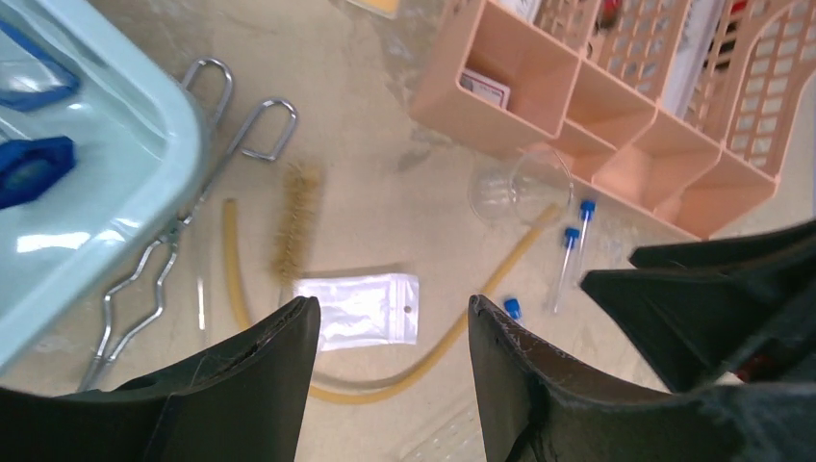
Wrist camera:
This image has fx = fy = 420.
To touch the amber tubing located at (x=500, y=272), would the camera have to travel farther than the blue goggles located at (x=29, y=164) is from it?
Yes

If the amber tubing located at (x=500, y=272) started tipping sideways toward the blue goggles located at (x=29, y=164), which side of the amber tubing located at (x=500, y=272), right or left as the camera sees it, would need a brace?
Left

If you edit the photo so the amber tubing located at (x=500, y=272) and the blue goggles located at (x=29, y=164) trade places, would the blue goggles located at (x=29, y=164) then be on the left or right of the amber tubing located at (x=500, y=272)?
Right

